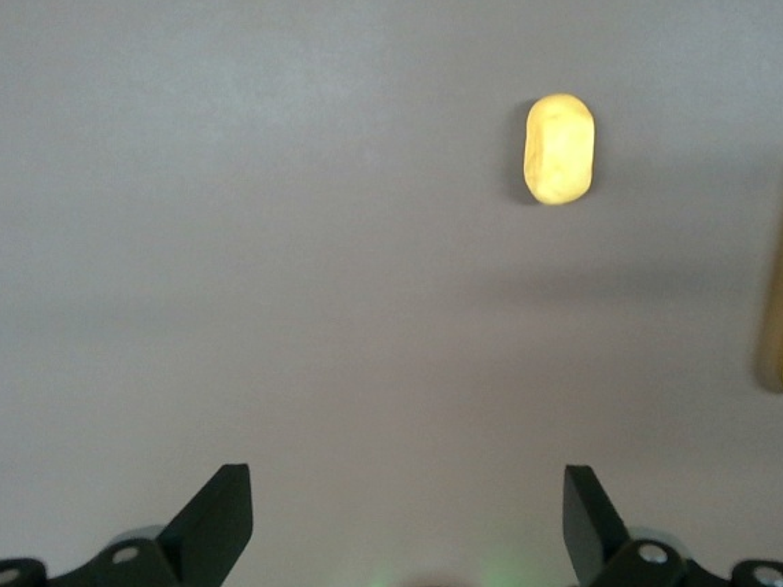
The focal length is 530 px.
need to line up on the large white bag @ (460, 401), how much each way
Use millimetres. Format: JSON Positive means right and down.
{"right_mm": null, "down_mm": null}
